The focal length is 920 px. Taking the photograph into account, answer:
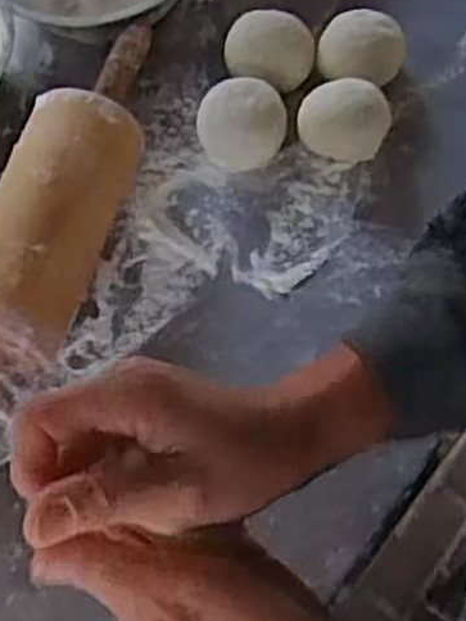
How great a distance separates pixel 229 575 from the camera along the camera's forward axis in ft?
1.189

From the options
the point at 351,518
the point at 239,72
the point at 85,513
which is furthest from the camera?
the point at 239,72

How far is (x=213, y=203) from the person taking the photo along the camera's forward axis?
674 millimetres

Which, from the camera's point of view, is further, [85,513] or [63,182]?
[63,182]

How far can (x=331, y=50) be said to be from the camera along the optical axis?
679 millimetres

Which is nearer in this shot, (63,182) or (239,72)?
(63,182)

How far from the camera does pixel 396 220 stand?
0.660 meters

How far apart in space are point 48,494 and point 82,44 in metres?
0.496

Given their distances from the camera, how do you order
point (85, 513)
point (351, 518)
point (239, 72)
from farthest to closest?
point (239, 72), point (351, 518), point (85, 513)

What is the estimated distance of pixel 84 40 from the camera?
2.425ft

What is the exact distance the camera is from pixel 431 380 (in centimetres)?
40.1

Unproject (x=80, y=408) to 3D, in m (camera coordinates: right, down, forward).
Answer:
(-0.057, 0.036, 0.350)

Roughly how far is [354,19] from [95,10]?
0.214m

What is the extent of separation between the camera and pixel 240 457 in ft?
1.180

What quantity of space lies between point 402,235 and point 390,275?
35mm

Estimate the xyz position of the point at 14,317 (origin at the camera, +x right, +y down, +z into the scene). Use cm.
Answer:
(-13.3, 0.3, 57.0)

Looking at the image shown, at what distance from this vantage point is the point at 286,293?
64.2cm

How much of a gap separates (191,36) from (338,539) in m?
0.422

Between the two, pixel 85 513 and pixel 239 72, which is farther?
pixel 239 72

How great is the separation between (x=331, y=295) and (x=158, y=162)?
0.173m

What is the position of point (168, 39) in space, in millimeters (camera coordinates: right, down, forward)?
(-54, -227, 753)

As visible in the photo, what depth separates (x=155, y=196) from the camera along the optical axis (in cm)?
68.6

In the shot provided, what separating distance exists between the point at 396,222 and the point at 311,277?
0.077 m
